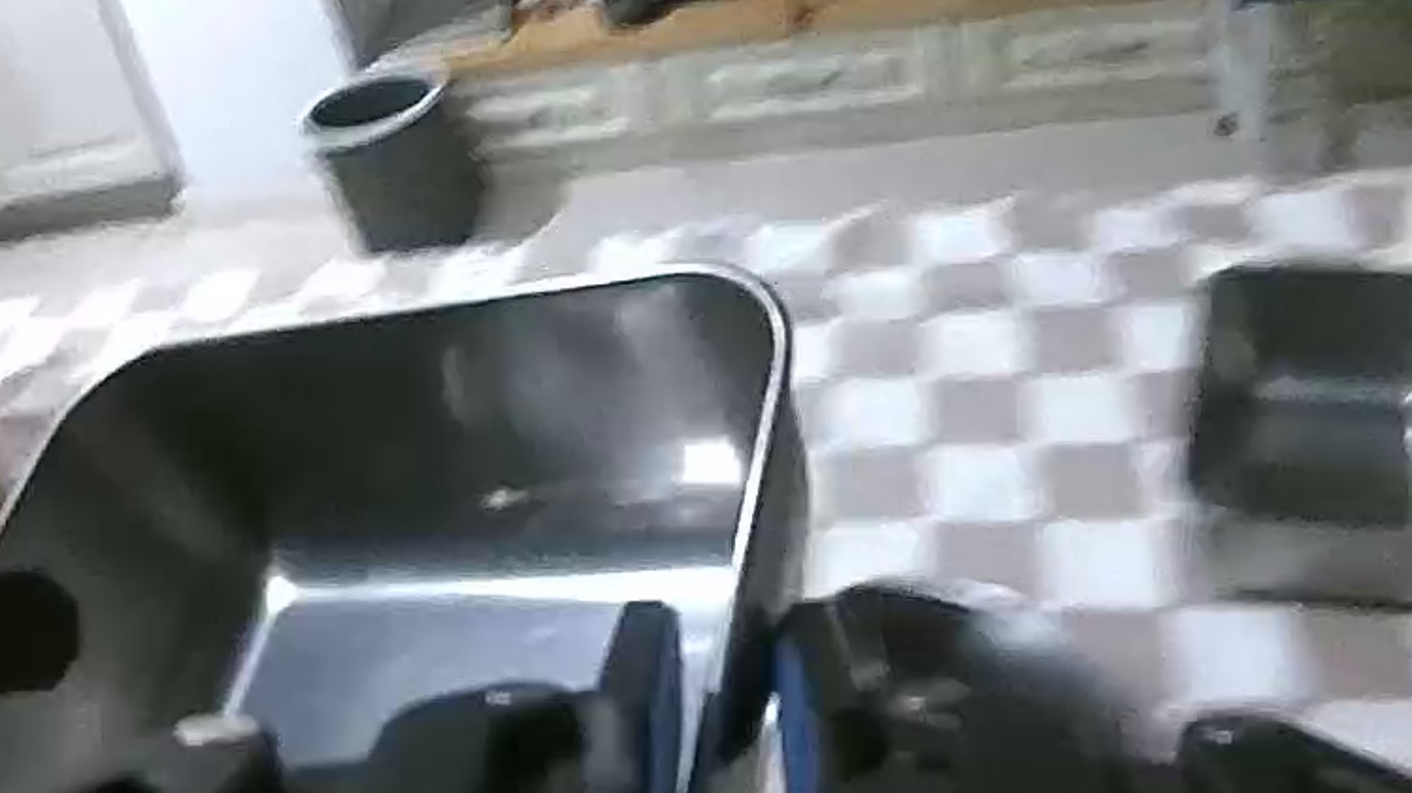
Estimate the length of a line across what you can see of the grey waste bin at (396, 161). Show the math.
Physical size ≈ 25.7 cm
Edge pixels: (333, 201), (475, 126)
Apparent size = √((475 - 333)² + (201 - 126)²) = 161 px
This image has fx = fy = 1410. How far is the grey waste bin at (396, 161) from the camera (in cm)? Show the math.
Distance = focal length × physical size / apparent size = 1410 × 25.7 / 161 = 225.1 cm
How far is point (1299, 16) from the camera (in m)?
1.80
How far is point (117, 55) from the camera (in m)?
2.37
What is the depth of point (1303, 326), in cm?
45.0
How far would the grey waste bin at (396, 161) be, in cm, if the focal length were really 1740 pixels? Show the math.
Distance = focal length × physical size / apparent size = 1740 × 25.7 / 161 = 277.8 cm
